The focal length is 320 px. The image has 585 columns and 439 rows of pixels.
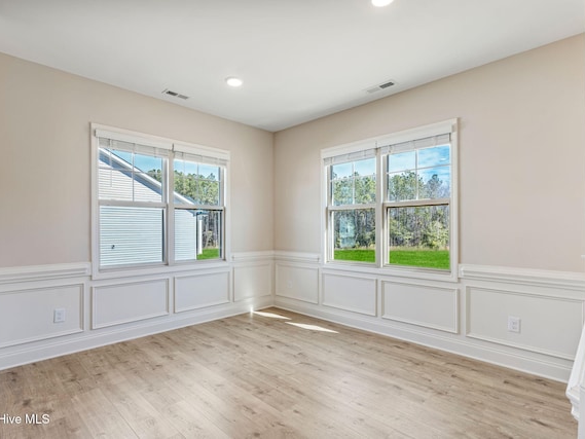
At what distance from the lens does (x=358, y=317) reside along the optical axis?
415 cm

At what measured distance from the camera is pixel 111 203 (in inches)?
141

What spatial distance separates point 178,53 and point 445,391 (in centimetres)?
365

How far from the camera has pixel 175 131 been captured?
13.5 ft

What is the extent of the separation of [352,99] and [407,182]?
1.23 meters

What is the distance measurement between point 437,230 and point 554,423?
6.13 ft

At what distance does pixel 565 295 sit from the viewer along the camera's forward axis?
8.97 feet

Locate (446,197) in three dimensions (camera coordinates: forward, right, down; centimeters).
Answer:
(347, 164, -23)

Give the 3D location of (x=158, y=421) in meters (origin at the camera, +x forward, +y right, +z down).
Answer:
(2.13, -0.90, 1.35)

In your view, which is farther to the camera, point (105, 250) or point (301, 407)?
point (105, 250)

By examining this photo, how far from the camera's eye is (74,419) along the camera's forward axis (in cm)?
212

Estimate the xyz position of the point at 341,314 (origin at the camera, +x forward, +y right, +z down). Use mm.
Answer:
(4338, 659, 1270)

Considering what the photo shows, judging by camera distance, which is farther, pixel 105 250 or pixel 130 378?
pixel 105 250

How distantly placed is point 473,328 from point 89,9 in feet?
14.0

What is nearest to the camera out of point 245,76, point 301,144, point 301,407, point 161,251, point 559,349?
point 301,407

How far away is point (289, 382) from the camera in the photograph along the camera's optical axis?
8.80 feet

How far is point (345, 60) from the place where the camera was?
3043mm

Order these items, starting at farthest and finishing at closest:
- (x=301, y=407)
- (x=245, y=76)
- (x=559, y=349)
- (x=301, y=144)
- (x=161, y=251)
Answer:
(x=301, y=144), (x=161, y=251), (x=245, y=76), (x=559, y=349), (x=301, y=407)

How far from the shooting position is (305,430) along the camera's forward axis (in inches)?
81.0

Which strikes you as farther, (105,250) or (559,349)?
(105,250)

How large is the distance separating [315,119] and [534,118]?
103 inches

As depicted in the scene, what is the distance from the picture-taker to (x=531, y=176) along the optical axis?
291cm

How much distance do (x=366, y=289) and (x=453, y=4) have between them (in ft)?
9.83
